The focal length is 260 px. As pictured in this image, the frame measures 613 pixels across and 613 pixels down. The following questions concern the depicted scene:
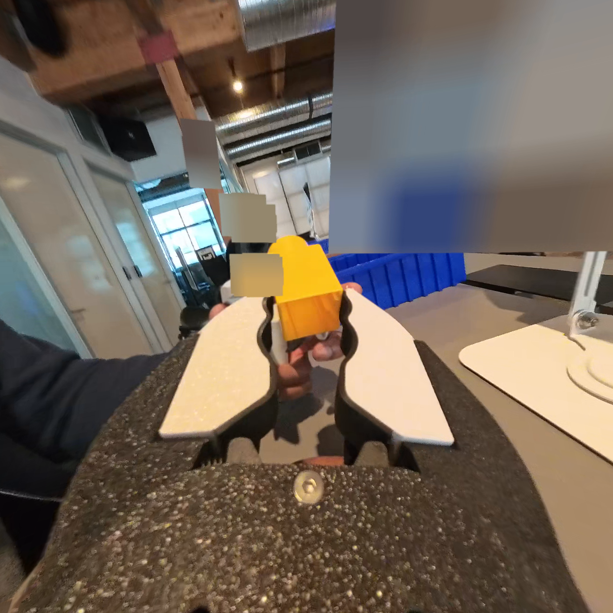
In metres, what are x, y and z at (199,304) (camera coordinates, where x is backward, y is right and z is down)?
(-3.285, -1.372, -0.022)

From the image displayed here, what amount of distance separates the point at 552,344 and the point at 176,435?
345 mm

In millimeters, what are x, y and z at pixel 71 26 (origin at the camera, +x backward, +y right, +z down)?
(-2348, -2147, -2555)

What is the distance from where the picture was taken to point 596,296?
326 millimetres

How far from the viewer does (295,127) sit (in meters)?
4.563

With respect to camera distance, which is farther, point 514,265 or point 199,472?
point 514,265

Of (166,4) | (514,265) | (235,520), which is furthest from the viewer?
(166,4)

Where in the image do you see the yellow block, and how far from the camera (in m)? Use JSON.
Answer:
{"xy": [308, 298], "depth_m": 0.118}

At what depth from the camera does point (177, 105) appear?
2612 mm

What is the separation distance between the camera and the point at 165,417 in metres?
0.065

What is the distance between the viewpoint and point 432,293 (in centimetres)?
50.8

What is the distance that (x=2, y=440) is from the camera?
0.905 ft

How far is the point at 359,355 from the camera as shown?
8.7cm

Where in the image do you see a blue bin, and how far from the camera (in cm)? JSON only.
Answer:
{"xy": [398, 275], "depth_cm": 48.7}

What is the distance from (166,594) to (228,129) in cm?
518.8

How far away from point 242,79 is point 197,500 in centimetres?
518.1

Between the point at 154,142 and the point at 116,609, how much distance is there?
514.5cm

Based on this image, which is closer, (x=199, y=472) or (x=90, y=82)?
(x=199, y=472)

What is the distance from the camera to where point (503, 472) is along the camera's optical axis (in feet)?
0.187
